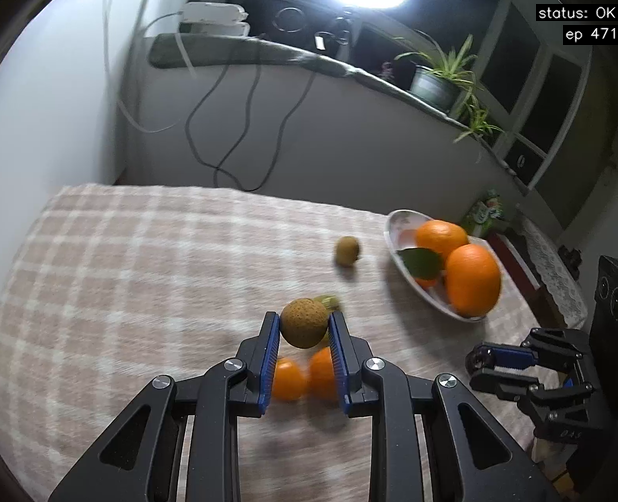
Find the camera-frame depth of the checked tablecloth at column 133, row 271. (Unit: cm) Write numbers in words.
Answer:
Sixteen centimetres.
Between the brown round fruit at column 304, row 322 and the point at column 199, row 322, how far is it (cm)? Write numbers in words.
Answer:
Nine centimetres.
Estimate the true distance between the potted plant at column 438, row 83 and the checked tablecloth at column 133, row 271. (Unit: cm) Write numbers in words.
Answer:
Seventy-nine centimetres.
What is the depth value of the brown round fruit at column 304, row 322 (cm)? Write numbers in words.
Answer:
Eleven centimetres.
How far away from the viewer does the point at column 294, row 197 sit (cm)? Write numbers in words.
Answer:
Sixty-four centimetres.
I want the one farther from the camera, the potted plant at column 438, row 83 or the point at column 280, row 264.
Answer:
The potted plant at column 438, row 83.
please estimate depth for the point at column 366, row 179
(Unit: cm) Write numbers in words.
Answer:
Sixty-four centimetres.
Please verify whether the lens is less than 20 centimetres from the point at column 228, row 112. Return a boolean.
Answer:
False
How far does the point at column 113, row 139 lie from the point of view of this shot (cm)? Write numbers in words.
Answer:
Thirty-three centimetres.
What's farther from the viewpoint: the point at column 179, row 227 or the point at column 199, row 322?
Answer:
The point at column 179, row 227.
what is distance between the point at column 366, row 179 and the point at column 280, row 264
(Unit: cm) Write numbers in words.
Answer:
Fifty-one centimetres.
